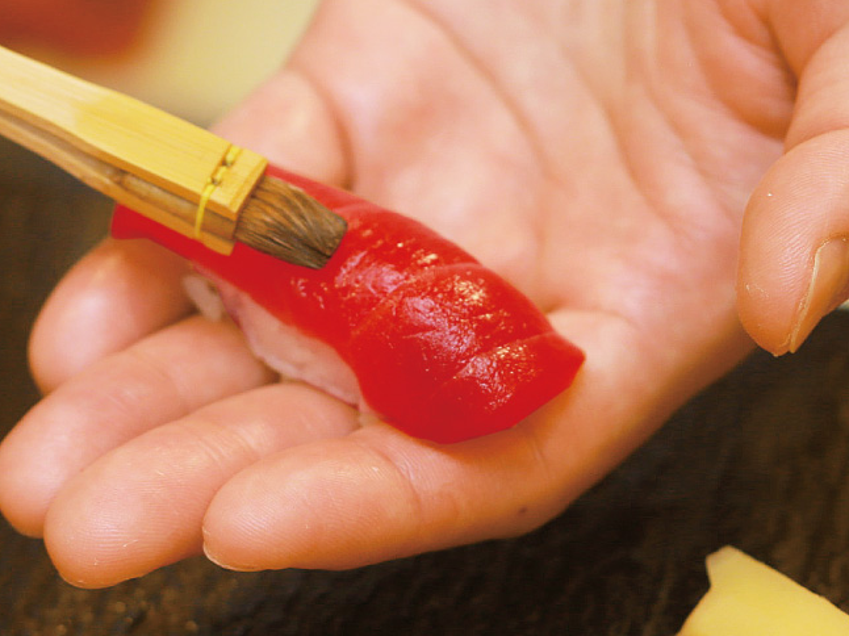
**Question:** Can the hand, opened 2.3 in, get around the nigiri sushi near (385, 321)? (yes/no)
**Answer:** Yes.

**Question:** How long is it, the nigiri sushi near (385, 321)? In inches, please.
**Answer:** 2.7 in.

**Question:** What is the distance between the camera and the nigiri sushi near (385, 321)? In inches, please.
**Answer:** 12.2 in.

